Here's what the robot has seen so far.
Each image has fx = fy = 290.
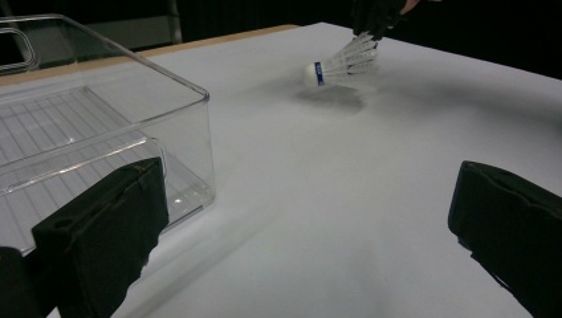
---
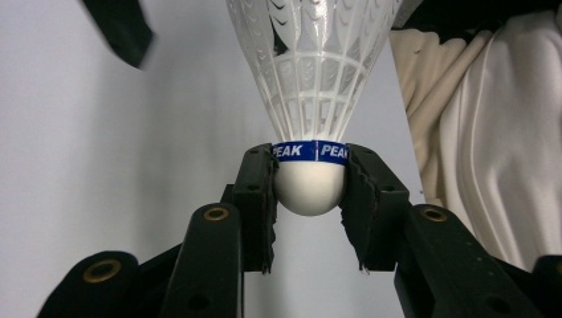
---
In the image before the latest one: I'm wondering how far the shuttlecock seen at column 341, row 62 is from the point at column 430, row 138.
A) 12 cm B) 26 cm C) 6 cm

A

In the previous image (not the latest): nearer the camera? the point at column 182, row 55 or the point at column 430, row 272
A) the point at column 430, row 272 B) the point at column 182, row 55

A

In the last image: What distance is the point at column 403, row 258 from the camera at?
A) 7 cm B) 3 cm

A

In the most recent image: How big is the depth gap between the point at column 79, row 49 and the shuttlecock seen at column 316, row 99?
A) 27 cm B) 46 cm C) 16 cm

C

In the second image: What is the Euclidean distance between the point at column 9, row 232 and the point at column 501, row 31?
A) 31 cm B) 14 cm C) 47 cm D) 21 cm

C

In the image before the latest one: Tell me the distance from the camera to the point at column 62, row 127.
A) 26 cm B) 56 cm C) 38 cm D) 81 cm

A

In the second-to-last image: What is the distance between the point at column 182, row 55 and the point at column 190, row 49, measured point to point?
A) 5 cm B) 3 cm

B

